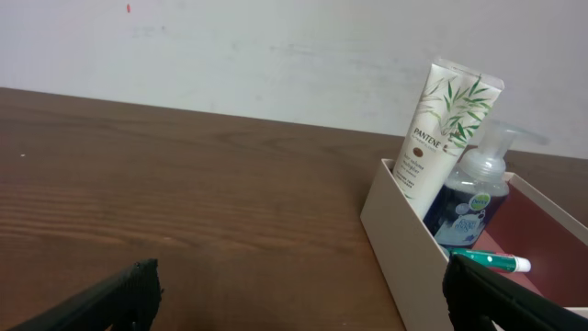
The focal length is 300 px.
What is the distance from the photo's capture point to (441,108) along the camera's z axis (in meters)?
0.277

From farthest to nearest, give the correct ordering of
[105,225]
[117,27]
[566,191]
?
[566,191]
[117,27]
[105,225]

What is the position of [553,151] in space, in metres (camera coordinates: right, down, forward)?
(0.650, -0.037, 0.742)

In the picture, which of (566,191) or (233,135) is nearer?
(233,135)

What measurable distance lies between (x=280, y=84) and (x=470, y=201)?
390mm

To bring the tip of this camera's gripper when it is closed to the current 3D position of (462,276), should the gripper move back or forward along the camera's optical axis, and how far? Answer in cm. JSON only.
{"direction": "back", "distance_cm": 1.7}

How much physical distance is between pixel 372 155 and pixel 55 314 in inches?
21.30

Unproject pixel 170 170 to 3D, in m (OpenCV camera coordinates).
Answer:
(-0.173, 0.007, 0.413)

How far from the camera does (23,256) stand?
0.266 metres

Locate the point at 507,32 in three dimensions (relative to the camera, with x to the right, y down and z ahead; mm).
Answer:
(406, -255, 565)

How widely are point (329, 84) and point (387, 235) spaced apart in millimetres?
359

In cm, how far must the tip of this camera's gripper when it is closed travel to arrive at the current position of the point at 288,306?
20.0

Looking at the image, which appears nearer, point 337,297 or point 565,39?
point 337,297

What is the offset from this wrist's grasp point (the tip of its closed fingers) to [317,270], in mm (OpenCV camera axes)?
(24, 76, 217)

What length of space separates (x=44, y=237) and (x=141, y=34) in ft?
1.206

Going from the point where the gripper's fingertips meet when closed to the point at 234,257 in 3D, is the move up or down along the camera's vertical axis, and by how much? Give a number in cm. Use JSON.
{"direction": "down", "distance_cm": 6.1}

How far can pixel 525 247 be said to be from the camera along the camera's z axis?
1.169 feet

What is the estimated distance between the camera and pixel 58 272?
25.9 centimetres

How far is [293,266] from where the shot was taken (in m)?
0.311

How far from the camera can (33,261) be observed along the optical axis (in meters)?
0.264

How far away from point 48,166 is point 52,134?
9.0 cm

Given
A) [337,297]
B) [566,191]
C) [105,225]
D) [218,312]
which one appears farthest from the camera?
[566,191]

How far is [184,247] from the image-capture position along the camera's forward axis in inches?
12.04

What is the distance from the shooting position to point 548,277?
32.9cm

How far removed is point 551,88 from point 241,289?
76.4 centimetres

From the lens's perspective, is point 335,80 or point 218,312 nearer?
point 218,312

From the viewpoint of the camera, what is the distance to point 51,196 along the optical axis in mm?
333
